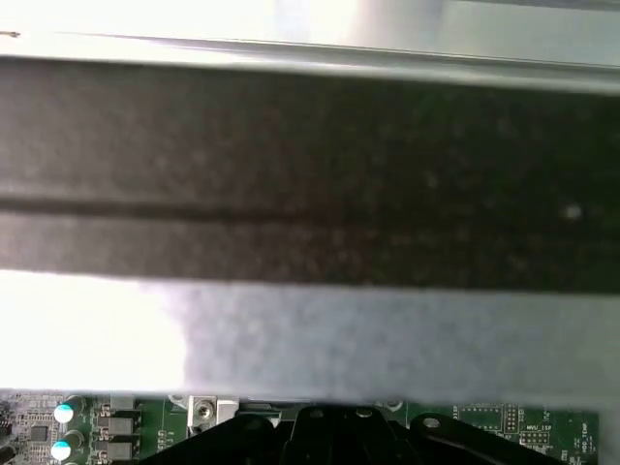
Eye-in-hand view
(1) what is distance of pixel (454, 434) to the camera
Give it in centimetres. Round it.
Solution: Approx. 11 cm.
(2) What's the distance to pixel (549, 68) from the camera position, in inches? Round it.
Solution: Approx. 8 in.
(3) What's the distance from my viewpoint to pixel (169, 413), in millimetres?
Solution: Approx. 166 mm.
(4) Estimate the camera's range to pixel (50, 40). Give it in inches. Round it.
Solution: Approx. 8 in.
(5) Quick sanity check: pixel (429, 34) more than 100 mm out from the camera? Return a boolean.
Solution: True
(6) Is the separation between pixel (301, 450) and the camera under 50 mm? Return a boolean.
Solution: False
